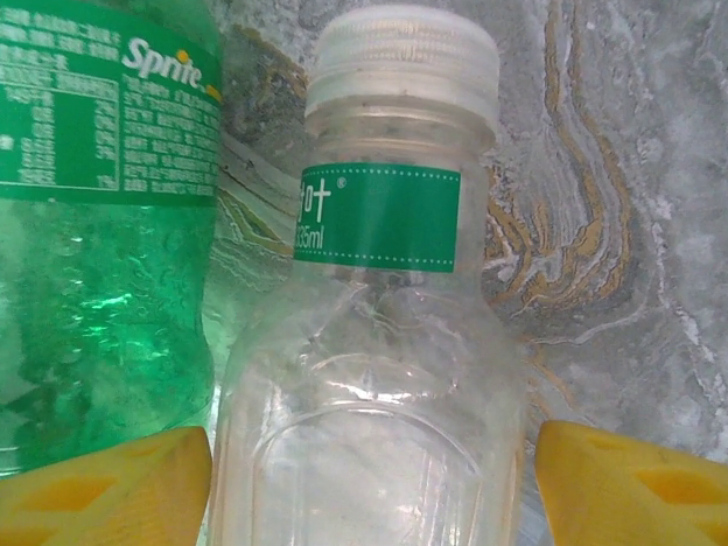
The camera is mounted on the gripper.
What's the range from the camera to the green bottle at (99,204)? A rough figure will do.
approx. 0.08 metres
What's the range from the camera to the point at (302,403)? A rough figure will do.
approx. 0.08 metres
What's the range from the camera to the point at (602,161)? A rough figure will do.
approx. 0.12 metres
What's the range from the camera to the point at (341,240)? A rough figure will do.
approx. 0.08 metres
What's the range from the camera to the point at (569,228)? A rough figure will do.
approx. 0.12 metres
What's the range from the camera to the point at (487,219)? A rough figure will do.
approx. 0.12 metres
